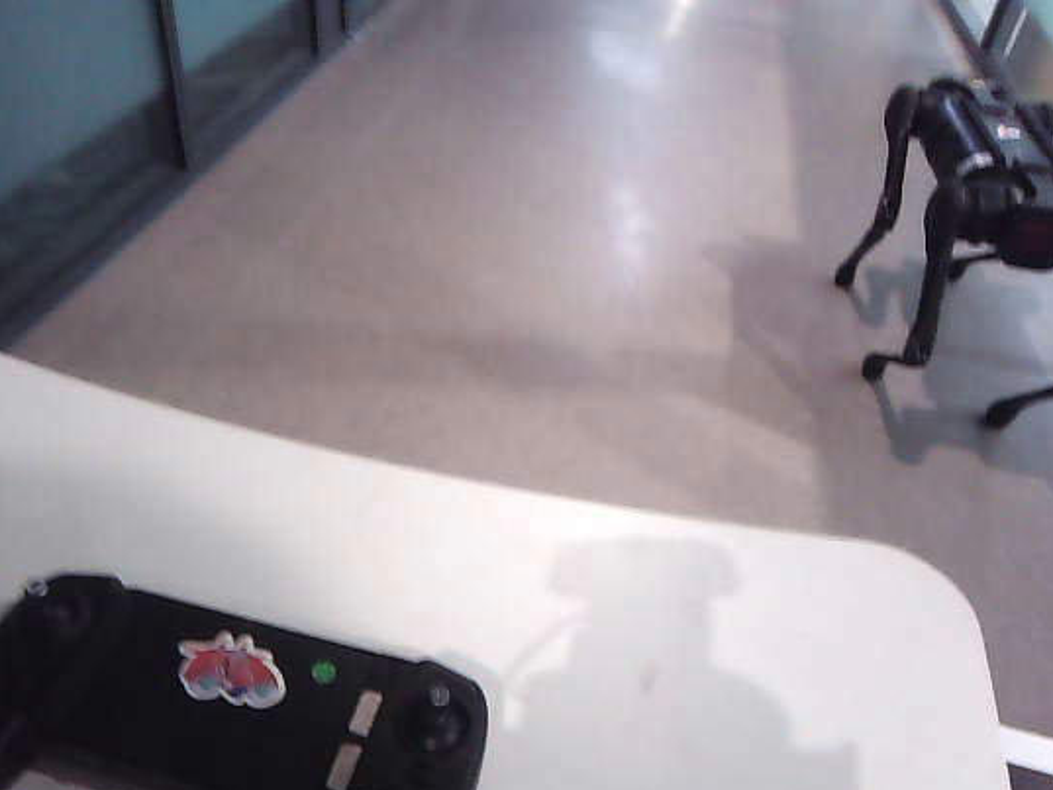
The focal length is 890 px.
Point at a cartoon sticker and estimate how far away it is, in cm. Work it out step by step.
Location: (228, 667)
Endpoints: (182, 660), (281, 676)
Size in pixels = √((281 − 182)² + (676 − 660)²) = 100 px
Real size ≈ 4.4 cm
Depth = focal length × real size / size in pixels = 890 × 4.4 / 100 = 39.2 cm
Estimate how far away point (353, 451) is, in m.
1.557
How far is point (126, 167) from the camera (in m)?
2.021
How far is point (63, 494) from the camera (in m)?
0.497
